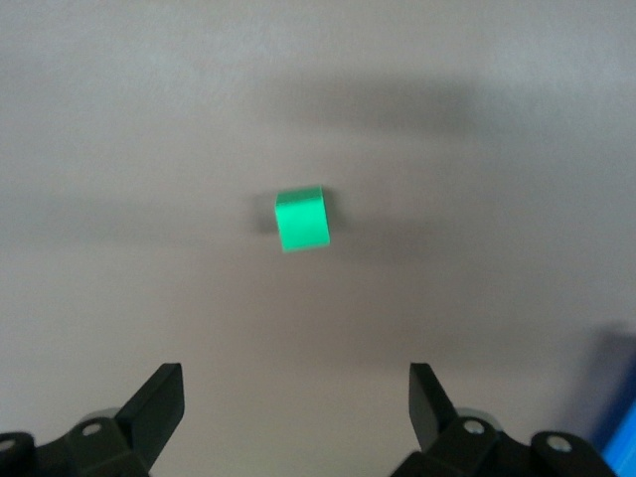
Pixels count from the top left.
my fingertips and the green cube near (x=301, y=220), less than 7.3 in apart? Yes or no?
Yes
